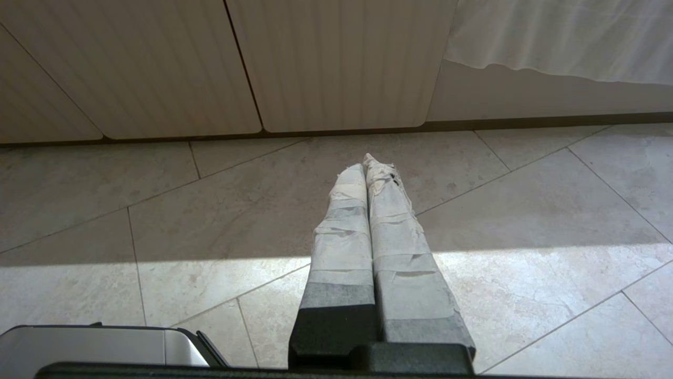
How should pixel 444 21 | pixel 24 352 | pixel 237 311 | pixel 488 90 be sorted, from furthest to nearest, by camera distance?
1. pixel 488 90
2. pixel 237 311
3. pixel 444 21
4. pixel 24 352

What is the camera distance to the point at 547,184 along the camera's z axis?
0.844 metres

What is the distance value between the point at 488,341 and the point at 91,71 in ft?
3.232

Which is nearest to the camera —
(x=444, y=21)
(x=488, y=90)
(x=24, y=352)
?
(x=24, y=352)

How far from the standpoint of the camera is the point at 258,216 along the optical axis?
32.42 inches

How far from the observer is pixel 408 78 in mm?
757

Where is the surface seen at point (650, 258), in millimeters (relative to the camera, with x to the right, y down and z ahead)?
(689, 150, 742)

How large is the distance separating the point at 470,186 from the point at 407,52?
1.190 feet

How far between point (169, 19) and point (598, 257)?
3.316ft

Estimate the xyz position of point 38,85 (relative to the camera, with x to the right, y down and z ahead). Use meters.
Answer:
(-0.663, -0.231, 0.745)

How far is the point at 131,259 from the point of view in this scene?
30.47 inches

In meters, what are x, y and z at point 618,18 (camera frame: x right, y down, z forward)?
(0.545, -0.334, 0.656)

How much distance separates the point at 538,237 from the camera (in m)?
0.770

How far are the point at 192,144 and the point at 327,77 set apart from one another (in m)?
0.451

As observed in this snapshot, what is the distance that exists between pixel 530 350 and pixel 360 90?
2.100 ft

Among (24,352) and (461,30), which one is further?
(461,30)

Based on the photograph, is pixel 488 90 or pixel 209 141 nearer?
pixel 488 90

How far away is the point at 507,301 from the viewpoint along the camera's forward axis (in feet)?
2.287

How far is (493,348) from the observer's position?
2.134 ft

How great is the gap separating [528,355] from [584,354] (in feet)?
0.355

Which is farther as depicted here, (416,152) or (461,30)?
(416,152)

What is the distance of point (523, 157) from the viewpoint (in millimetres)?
889

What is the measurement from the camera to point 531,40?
69.1 centimetres
